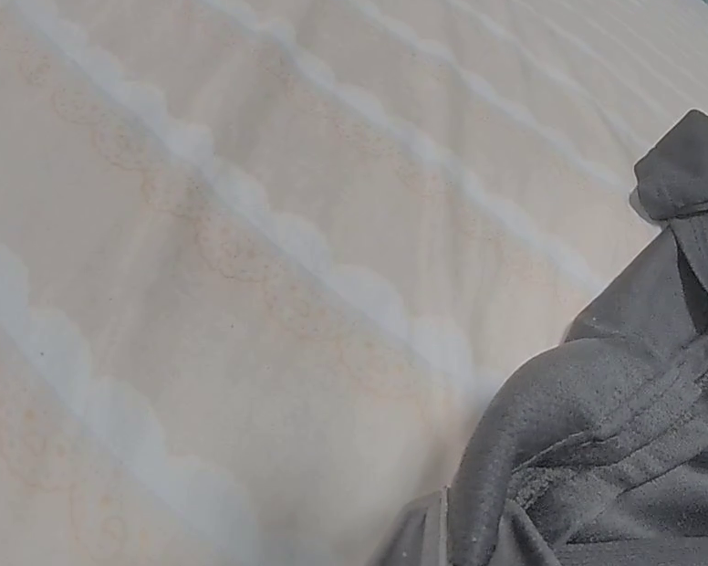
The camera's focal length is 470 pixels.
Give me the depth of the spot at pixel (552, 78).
~271 millimeters.
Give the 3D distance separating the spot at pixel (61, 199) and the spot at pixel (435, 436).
~134 millimeters.
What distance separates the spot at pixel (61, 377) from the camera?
~115 millimeters.
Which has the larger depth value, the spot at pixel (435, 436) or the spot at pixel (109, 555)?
The spot at pixel (435, 436).
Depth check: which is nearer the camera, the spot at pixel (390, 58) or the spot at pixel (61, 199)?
The spot at pixel (61, 199).
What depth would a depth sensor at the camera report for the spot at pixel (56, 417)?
~110 millimeters.
